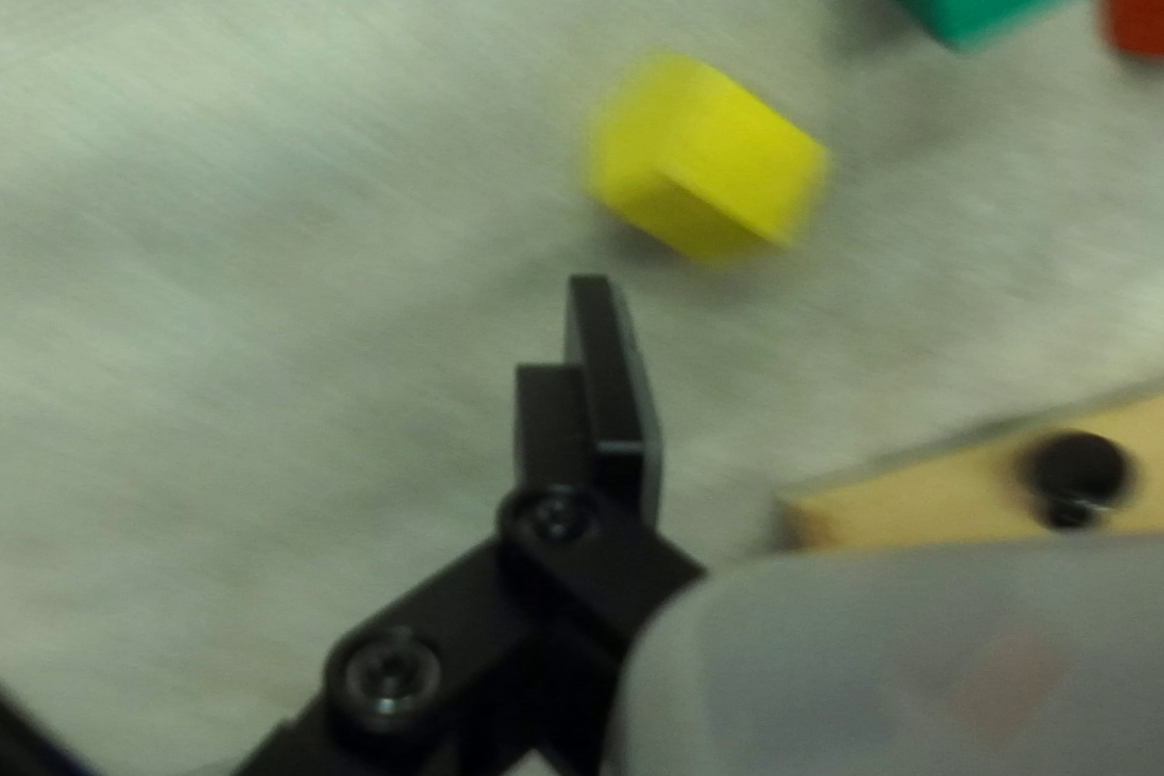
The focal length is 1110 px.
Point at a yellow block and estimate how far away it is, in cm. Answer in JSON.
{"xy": [707, 160], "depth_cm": 25.0}
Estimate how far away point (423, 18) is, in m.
0.26
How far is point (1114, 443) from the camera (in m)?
0.34
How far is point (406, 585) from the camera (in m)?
0.39
